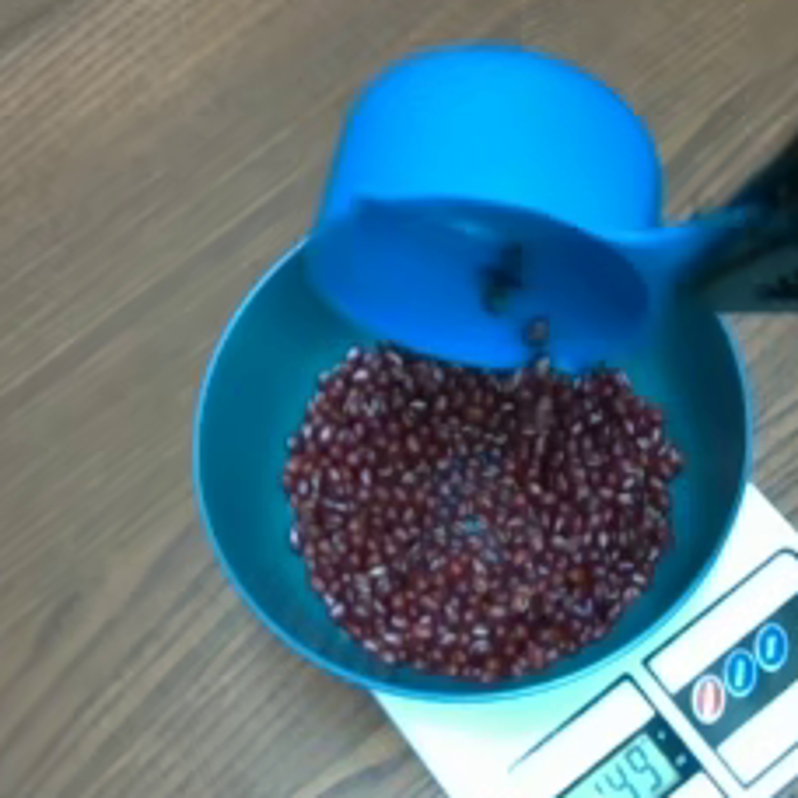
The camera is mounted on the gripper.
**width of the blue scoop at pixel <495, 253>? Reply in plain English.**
The real-world width of the blue scoop at pixel <495, 253> is close to 8.2 cm.

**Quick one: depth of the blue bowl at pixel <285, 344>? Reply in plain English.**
The camera sees the blue bowl at pixel <285, 344> at a depth of 37.5 cm.

